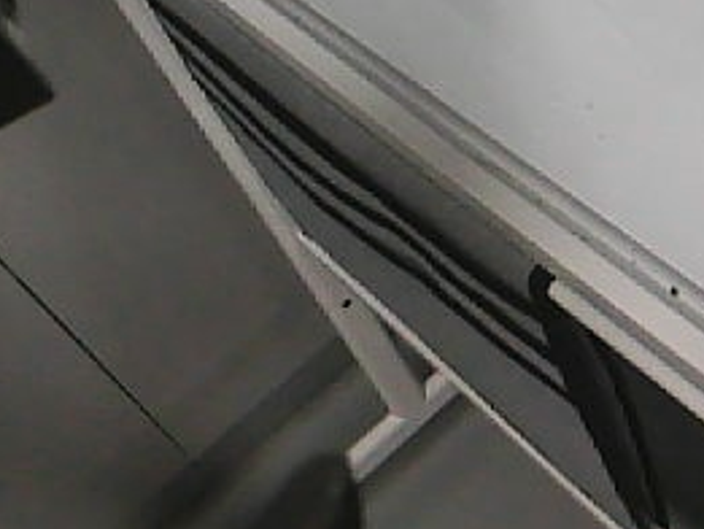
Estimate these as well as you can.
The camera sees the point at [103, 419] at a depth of 1354 mm.
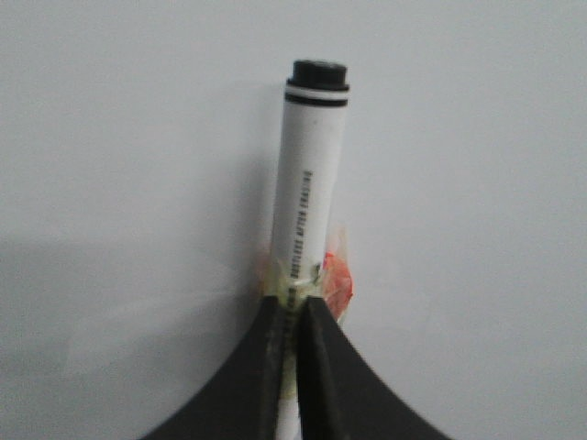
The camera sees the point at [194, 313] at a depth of 141 mm.
